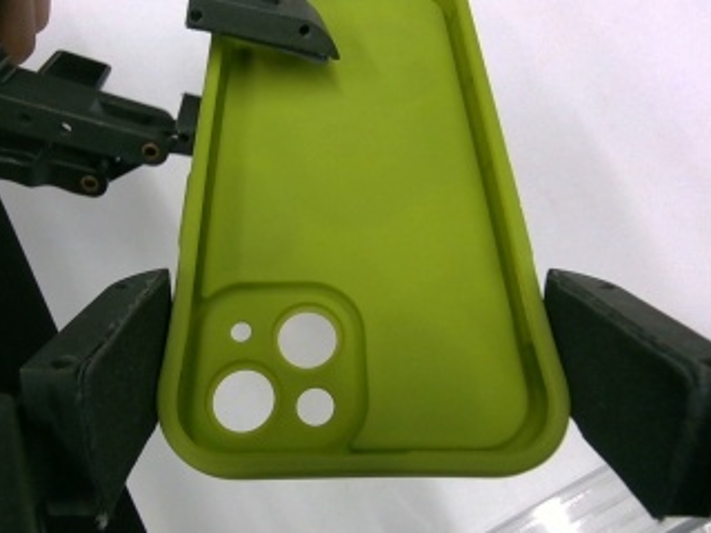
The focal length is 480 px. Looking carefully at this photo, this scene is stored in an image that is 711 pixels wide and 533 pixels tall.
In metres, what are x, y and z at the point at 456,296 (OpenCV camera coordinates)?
(0.019, 0.006, 0.095)

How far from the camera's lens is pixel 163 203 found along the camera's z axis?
27.9 centimetres

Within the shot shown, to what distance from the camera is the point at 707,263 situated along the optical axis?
282 mm

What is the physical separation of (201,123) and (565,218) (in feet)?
0.777

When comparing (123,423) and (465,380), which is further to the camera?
(465,380)

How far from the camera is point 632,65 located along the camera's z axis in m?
0.301

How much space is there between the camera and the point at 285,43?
0.123 metres

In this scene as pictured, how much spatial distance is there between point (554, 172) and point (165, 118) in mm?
227

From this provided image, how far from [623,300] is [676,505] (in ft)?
0.099

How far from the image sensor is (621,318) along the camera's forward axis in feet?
0.251

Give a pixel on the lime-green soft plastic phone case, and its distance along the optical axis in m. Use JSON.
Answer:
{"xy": [365, 243], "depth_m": 0.098}

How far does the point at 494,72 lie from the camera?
0.298m

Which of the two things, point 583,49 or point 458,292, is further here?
point 583,49

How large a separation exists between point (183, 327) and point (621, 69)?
314 millimetres

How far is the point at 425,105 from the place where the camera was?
12.4 cm

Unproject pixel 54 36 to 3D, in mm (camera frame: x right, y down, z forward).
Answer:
(-196, -150, 295)

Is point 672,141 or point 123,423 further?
point 672,141

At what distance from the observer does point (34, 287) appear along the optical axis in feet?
0.890
